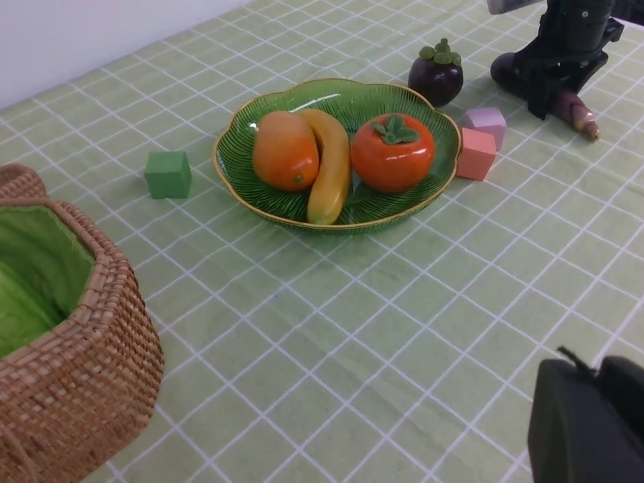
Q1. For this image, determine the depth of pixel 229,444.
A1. 0.441 m

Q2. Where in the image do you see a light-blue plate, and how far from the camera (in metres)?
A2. This image doesn't seem to have a light-blue plate in it.

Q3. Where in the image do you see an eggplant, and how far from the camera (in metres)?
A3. 577,113, 0.692 m

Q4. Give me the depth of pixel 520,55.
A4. 0.722 m

